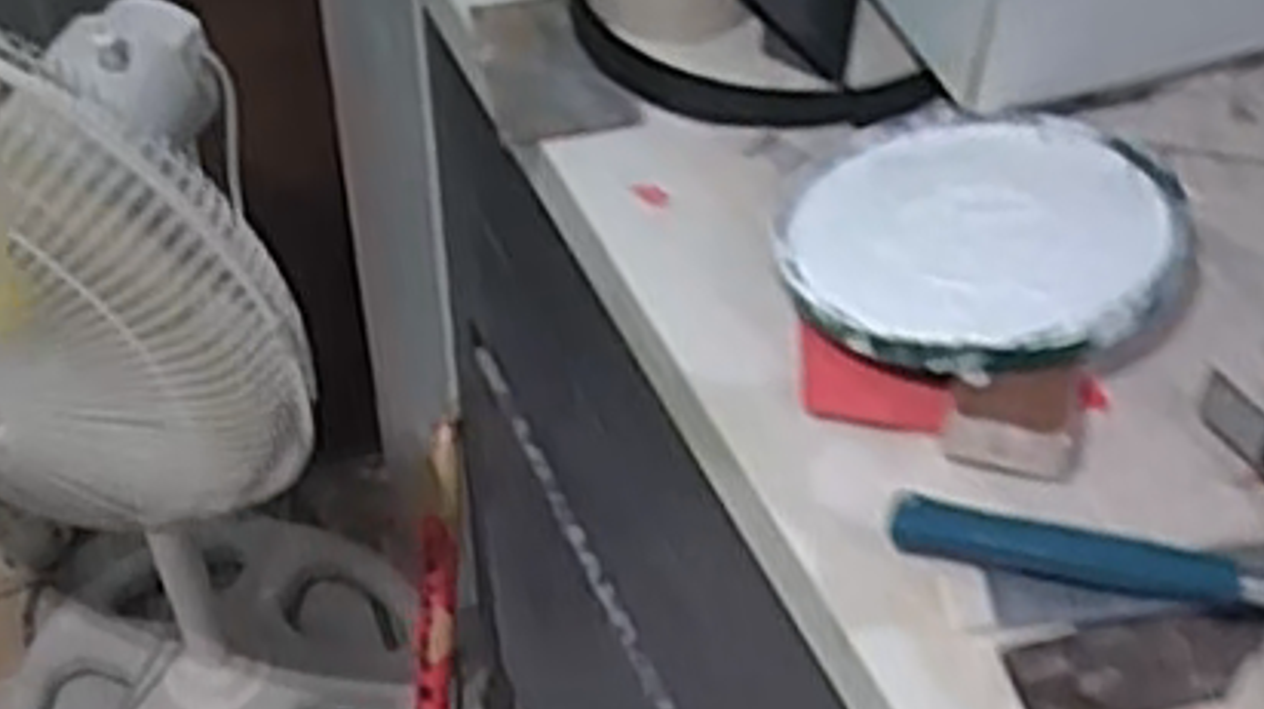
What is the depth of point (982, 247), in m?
0.757
